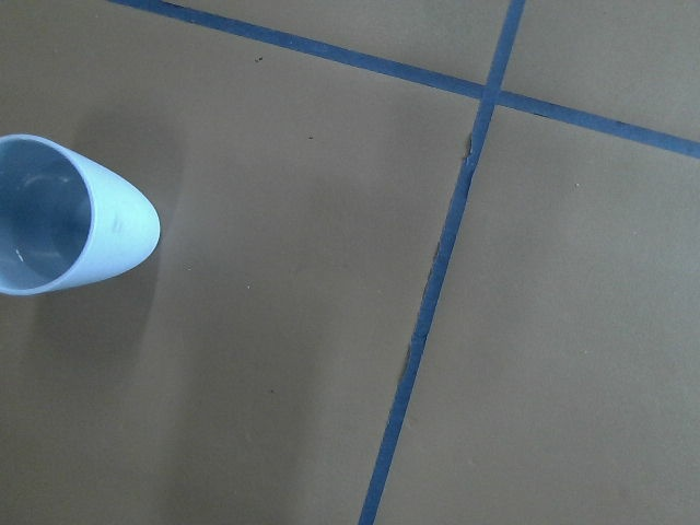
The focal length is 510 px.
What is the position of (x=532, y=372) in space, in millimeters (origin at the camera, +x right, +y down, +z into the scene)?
(121, 75, 340)

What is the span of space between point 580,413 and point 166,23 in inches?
15.27

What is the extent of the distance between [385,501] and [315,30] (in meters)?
0.325

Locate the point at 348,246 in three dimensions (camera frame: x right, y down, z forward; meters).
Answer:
(-0.002, -0.010, 0.345)

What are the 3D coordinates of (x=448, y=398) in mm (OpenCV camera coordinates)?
(66, 93, 342)

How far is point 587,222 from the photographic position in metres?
0.338

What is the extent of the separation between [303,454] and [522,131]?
0.868ft

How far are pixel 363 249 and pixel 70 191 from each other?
192mm

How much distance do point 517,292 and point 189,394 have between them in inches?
9.25

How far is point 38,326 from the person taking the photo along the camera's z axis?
0.354 metres

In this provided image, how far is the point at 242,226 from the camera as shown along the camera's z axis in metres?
0.348

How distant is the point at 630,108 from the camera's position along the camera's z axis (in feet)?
1.105

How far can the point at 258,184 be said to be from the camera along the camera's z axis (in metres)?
0.347

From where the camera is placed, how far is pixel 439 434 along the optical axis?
343 mm

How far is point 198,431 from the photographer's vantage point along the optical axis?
35.0 cm

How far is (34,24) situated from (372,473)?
391 millimetres

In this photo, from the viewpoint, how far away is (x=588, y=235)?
0.338 meters

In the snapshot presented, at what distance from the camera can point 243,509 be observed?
0.348 meters
